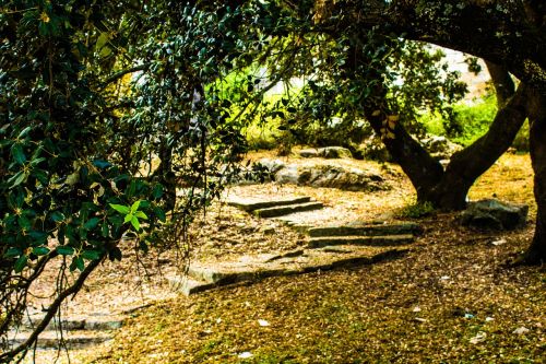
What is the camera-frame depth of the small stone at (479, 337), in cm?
517.0
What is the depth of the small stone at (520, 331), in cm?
524.2
